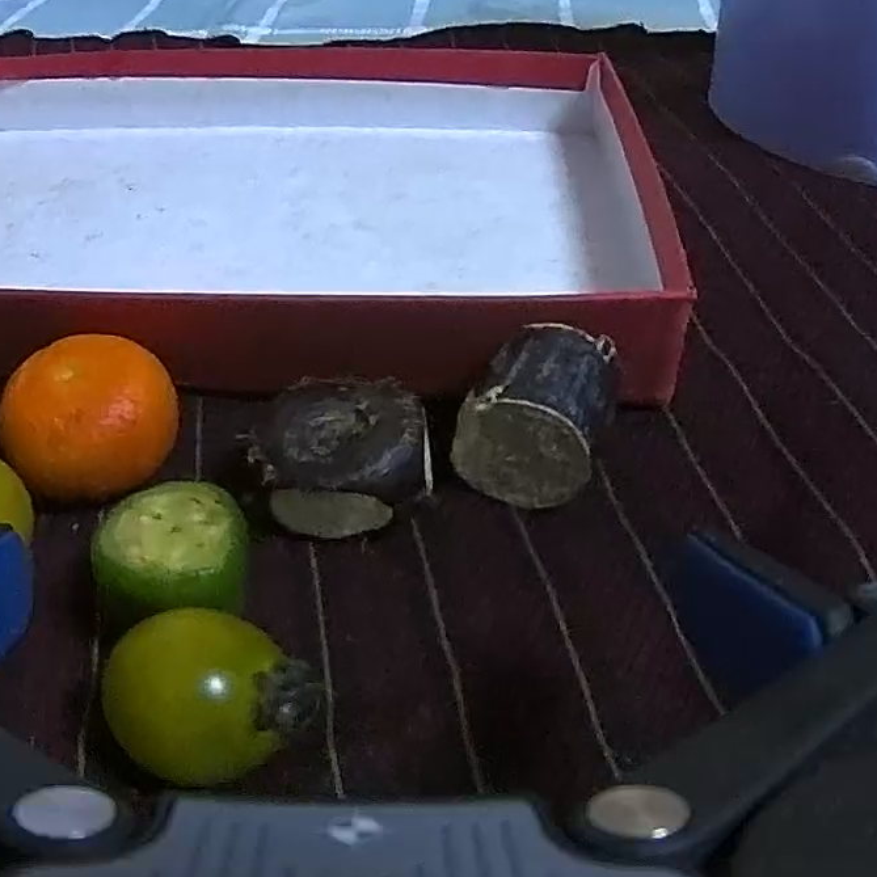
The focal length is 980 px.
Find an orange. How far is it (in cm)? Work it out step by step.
Pixel: (88, 417)
Endpoints: (87, 334), (87, 501)
Size in the image = 501 - 334 = 167 px
Real size ≈ 4.0 cm
Distance from the camera = focal length × real size / size in the image = 980 × 4.0 / 167 = 23.5 cm
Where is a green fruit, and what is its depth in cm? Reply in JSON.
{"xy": [197, 696], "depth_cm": 15.1}
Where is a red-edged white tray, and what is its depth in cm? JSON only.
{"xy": [277, 216], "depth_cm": 34.5}
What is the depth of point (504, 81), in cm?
39.7
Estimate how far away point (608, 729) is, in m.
0.166
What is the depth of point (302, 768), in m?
0.163
